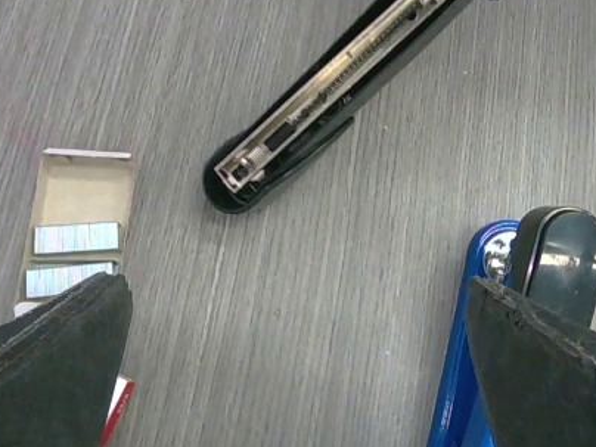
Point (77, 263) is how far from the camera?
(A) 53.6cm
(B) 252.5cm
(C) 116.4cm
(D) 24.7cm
(D)
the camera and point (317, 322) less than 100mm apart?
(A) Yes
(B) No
(B)
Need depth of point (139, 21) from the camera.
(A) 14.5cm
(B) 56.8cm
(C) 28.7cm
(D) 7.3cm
(C)
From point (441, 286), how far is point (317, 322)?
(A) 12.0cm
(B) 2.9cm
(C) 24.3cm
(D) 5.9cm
(D)
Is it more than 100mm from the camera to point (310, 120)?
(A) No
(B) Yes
(B)
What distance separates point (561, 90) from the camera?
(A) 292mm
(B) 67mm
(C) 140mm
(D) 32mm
(A)
